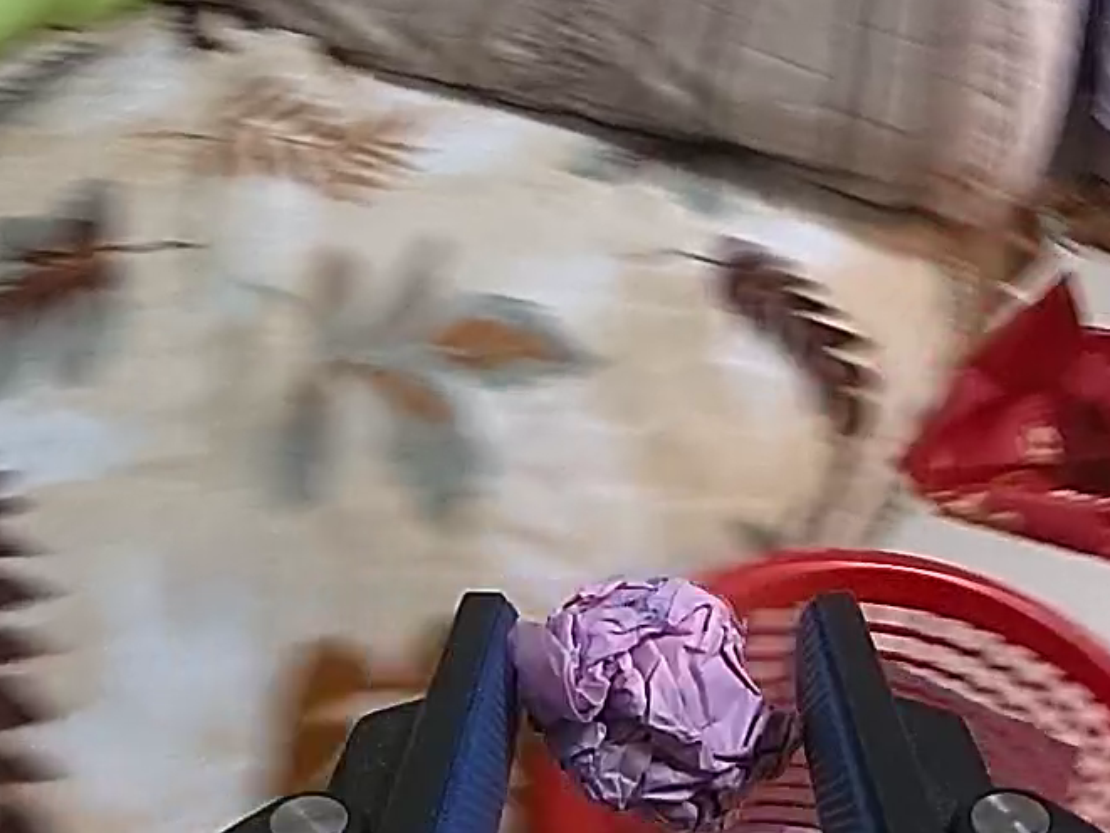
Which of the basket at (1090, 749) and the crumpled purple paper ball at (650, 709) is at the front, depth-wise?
crumpled purple paper ball
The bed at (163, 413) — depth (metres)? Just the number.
0.334
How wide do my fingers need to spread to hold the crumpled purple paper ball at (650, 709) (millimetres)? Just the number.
23
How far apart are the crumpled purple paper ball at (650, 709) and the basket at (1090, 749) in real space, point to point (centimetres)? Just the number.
27.4
